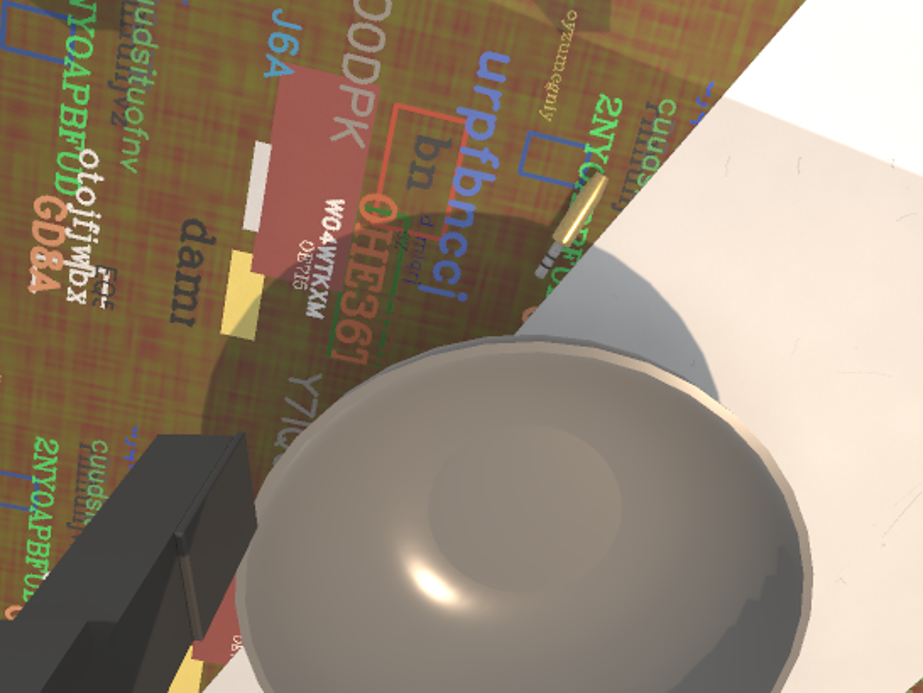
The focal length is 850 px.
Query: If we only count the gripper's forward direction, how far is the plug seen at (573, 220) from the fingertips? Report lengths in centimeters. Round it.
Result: 15 cm
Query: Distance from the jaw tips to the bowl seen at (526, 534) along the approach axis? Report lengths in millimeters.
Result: 142 mm
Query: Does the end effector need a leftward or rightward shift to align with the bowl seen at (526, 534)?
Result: left
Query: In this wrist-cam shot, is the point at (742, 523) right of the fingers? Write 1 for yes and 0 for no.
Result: 1
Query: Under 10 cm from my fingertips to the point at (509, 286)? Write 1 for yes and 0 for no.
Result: 0
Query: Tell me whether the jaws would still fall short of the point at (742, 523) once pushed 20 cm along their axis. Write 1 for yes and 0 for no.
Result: 0
